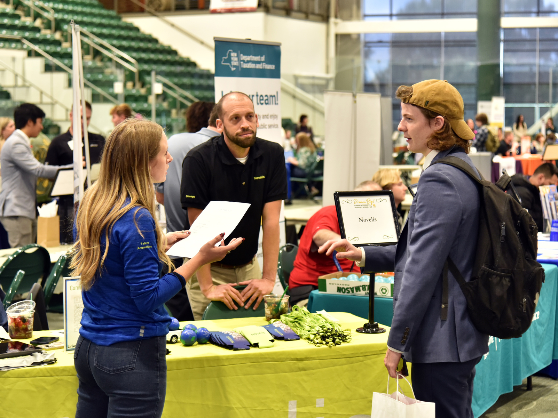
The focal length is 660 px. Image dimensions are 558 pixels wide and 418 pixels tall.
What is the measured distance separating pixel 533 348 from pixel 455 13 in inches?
692

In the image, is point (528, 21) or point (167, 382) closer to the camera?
point (167, 382)

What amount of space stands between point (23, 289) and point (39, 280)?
0.80 feet

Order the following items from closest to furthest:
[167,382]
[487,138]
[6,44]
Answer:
[167,382] → [487,138] → [6,44]

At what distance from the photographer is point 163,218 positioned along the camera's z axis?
16.1 ft

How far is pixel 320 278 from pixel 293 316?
0.69 metres

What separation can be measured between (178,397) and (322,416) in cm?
54

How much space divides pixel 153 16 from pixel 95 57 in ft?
14.4

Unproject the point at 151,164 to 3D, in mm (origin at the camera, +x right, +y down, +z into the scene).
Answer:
(-358, -125, 1857)

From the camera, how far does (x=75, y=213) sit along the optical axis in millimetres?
3459

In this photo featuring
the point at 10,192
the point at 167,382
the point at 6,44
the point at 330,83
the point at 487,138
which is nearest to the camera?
the point at 167,382

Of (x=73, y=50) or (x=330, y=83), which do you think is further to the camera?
(x=330, y=83)

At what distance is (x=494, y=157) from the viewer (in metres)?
10.3

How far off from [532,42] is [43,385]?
20002mm

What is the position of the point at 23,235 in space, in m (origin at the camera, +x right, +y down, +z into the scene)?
(-2.09, 0.22, 5.43)

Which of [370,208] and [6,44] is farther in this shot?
[6,44]

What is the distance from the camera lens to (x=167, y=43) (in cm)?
1728

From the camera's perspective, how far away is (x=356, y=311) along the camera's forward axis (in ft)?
10.8

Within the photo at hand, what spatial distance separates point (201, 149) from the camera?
3.10 metres

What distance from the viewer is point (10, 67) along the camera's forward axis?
10.7 meters

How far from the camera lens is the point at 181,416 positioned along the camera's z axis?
231cm

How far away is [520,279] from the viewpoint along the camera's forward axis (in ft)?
5.85

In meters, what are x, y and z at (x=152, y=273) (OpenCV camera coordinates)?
(-0.34, 0.17, 1.75)
